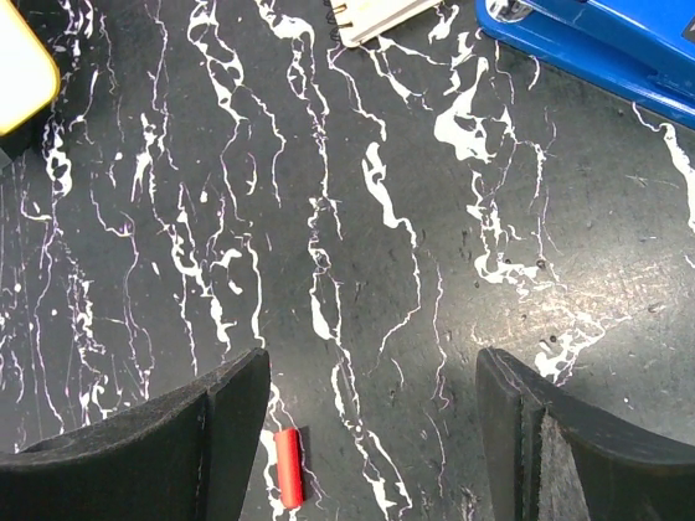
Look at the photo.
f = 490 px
If the blue stapler located at (693, 62) were pushed toward the right edge of the photo, would it get horizontally farther from the yellow cap located at (29, 71)?
yes
A tight bounding box around the yellow cap located at (29, 71) must grow to also include the blue stapler located at (693, 62). Which side edge has to be pushed outward, the right or left one?
right
Assuming the yellow cap located at (29, 71) and the blue stapler located at (693, 62) were identical in real size, which would cover more pixels, the blue stapler located at (693, 62) or the yellow cap located at (29, 71)?
the blue stapler
